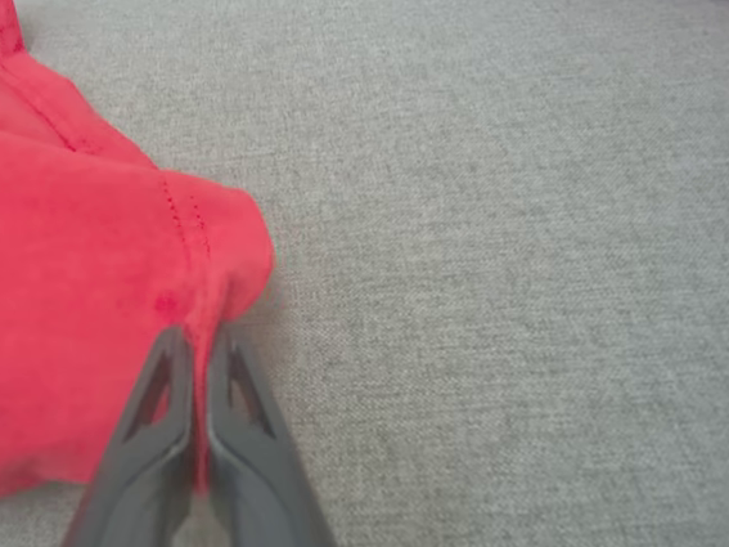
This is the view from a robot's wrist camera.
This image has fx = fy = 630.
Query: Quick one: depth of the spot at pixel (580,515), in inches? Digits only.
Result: 4.7
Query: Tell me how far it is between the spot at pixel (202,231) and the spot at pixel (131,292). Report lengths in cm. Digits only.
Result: 2.2
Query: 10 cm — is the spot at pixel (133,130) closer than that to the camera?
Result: Nope.
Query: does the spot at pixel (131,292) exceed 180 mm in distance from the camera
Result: Nope.
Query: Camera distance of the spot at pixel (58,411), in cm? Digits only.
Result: 11.4
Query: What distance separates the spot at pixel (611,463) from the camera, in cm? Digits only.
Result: 12.5
